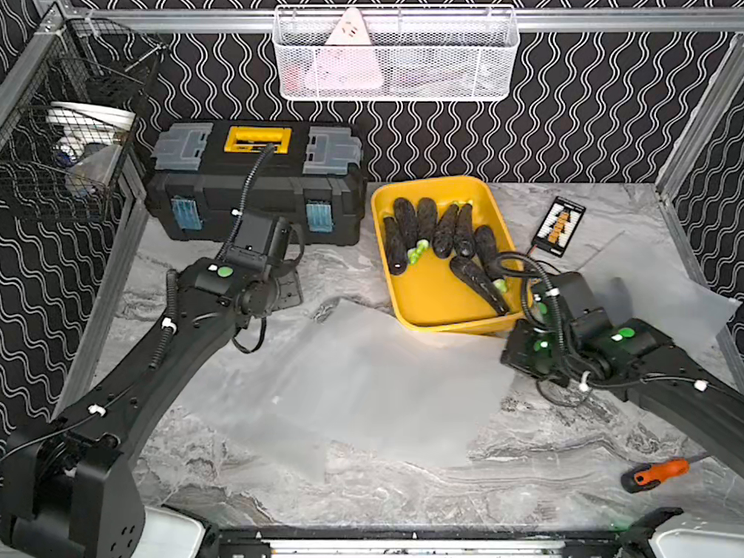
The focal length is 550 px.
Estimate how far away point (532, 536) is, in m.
0.81
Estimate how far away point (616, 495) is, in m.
0.83
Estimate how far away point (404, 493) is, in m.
0.83
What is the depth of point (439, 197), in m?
1.17
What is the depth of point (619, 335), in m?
0.60
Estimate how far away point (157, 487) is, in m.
0.83
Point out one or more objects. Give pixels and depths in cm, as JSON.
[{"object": "white wire basket", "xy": [346, 52], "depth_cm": 93.7}, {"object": "small black picture card", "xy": [558, 228], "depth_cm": 113.2}, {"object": "pink triangular card", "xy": [348, 61], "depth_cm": 88.0}, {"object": "black wire basket", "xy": [59, 155], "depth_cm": 86.1}]
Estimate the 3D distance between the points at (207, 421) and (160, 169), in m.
0.46
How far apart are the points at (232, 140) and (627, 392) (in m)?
0.81
